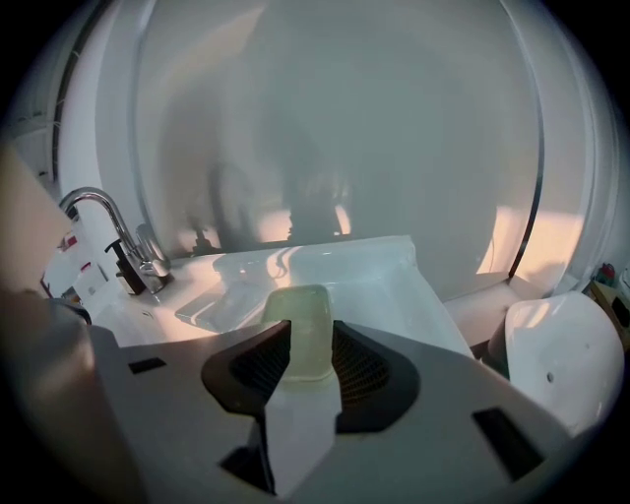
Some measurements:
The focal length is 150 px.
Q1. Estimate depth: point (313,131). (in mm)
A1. 252

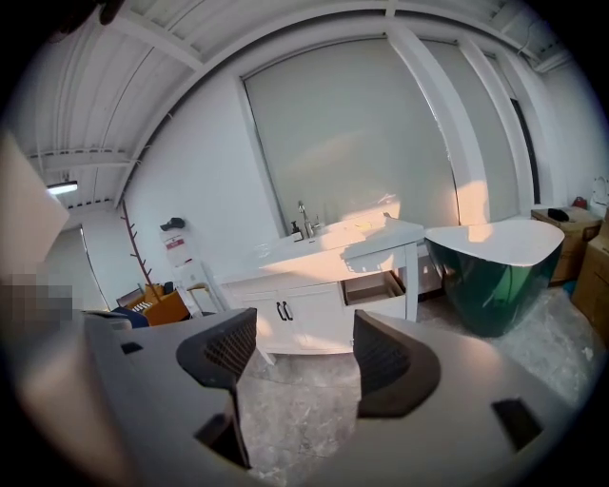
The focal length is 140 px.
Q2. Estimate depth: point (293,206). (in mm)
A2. 1182

